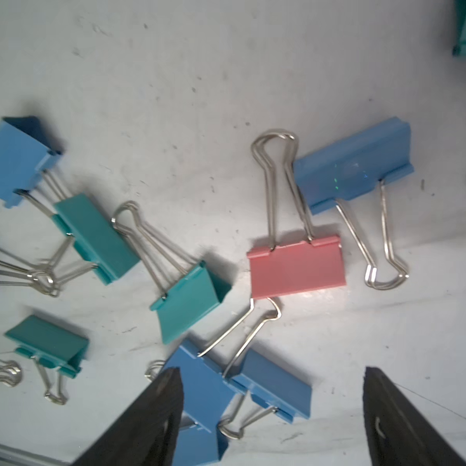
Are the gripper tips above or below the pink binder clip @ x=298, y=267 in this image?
In the image, the gripper tips are below the pink binder clip @ x=298, y=267.

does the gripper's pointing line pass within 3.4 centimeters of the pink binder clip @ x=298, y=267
yes

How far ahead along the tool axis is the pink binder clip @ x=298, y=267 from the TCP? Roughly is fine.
About 5 centimeters.

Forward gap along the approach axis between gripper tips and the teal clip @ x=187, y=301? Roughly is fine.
The teal clip @ x=187, y=301 is 6 centimeters ahead.

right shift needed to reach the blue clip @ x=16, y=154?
no

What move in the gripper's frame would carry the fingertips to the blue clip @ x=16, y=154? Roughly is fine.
It's 14 centimeters left, 6 centimeters up and 8 centimeters forward in the gripper's frame.

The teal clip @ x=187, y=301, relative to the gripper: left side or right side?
Going by the photo, left.

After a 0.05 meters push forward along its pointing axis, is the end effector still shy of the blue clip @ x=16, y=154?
yes

